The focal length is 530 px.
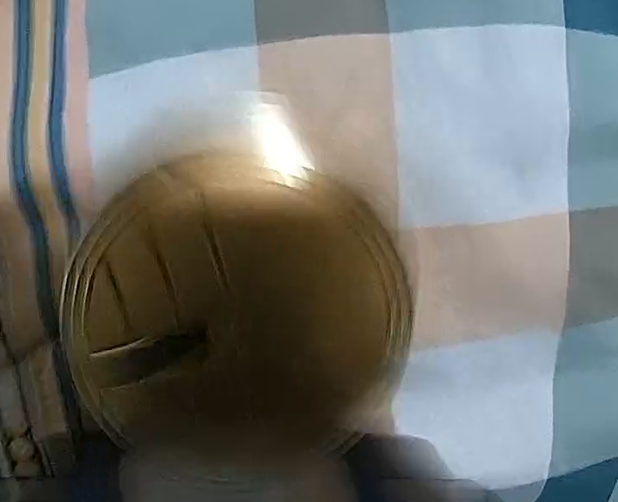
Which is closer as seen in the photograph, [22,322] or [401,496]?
[401,496]

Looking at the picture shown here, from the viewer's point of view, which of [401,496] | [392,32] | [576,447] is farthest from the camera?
[576,447]

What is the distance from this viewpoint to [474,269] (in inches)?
4.63

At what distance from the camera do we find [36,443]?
11.9 centimetres

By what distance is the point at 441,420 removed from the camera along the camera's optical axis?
125 millimetres

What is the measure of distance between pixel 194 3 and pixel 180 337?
0.068 metres

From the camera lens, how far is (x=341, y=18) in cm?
10.4

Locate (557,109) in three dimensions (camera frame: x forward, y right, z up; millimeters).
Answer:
(111, 59, 32)

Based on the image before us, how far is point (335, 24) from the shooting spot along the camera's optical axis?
0.341 ft

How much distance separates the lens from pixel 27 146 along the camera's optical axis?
104mm

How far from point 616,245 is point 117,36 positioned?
0.128 metres

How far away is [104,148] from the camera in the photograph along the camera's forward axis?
10.5 centimetres

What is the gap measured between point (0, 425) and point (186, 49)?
107 millimetres

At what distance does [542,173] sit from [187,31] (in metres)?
0.085

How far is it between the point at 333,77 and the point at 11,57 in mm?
72

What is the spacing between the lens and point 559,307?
121 mm

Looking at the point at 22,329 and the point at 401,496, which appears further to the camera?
the point at 22,329

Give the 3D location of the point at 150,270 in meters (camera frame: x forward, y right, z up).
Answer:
(0.086, -0.026, -0.003)

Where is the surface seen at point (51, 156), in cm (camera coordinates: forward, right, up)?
(10.4, -5.6, 2.1)

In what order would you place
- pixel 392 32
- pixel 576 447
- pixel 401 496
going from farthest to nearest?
pixel 576 447 → pixel 392 32 → pixel 401 496

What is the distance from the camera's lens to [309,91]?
107 mm
